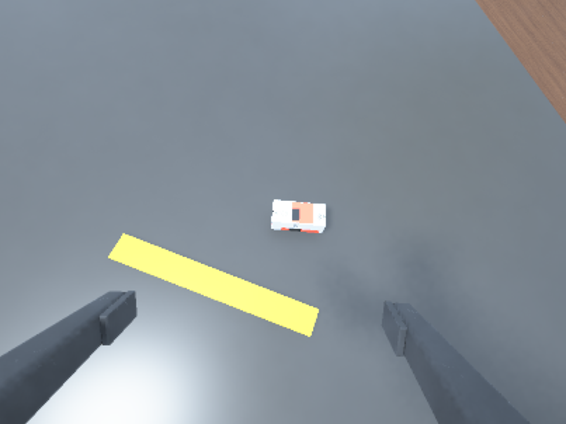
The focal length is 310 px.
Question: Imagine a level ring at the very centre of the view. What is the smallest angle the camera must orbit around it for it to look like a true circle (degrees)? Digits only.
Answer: 24

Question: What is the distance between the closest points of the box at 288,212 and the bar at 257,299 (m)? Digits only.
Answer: 0.080

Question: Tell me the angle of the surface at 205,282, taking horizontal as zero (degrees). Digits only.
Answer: 0

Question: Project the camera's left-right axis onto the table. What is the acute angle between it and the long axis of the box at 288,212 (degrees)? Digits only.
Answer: 4

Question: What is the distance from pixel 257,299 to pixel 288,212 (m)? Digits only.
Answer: 0.120

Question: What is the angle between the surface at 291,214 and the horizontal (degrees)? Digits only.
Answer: 0

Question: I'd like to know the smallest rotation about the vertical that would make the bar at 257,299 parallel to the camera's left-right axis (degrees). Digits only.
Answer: 21

